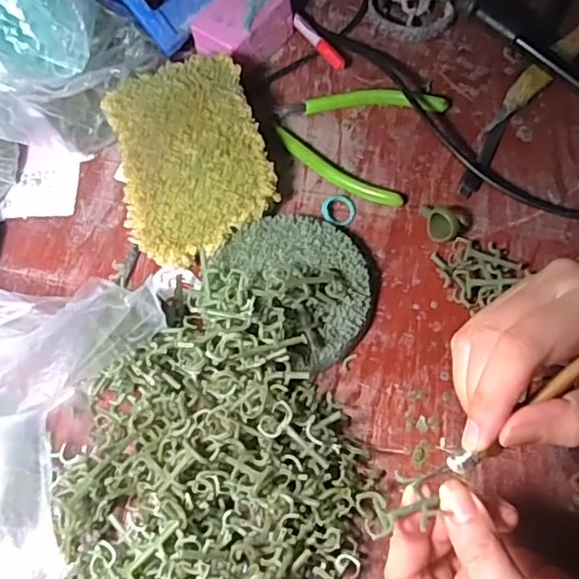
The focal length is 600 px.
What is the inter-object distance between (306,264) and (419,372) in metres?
0.096

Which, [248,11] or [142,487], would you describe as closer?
[142,487]

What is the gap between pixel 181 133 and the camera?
39.6 cm

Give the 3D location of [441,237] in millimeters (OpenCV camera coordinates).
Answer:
(100, -34, 392)

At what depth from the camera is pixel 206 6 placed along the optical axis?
46.0 centimetres

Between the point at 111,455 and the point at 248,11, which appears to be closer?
the point at 111,455

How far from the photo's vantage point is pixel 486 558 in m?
0.234

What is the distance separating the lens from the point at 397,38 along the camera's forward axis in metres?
0.474

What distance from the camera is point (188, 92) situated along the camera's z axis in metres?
0.407

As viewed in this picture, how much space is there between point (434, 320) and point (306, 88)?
8.31 inches

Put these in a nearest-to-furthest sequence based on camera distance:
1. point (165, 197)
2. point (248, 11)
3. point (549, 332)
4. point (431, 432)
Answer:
point (549, 332), point (431, 432), point (165, 197), point (248, 11)

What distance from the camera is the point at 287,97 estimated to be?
0.464m

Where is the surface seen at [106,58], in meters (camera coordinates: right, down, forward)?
(-0.128, -0.162, 0.433)

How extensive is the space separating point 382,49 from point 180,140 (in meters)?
0.191

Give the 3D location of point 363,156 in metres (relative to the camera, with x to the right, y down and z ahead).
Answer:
(0.053, -0.096, 0.435)

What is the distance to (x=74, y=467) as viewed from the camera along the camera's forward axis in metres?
0.321

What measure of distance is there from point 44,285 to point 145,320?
113mm

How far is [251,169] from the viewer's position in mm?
392

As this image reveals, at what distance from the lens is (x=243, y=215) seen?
1.273 feet

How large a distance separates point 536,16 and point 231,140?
276 mm

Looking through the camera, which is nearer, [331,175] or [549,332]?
[549,332]

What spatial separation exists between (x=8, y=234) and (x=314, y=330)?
234 millimetres

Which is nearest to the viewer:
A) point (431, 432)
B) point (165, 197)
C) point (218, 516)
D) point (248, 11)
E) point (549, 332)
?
point (549, 332)
